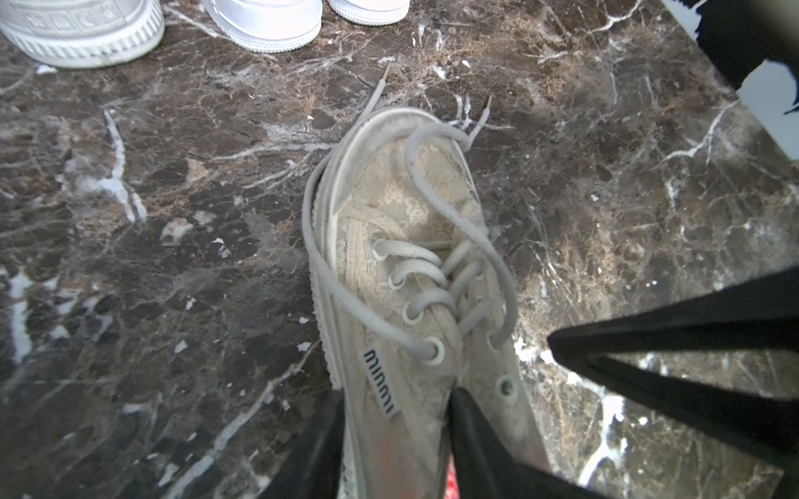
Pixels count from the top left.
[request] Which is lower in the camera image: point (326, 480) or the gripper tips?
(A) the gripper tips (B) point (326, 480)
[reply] B
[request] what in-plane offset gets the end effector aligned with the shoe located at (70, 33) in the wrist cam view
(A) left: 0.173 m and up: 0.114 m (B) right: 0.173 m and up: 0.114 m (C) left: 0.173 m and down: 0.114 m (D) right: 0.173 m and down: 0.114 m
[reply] A
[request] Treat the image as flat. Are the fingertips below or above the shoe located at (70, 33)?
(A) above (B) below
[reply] B
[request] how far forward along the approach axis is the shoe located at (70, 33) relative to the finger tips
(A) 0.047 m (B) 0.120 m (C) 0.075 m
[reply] B
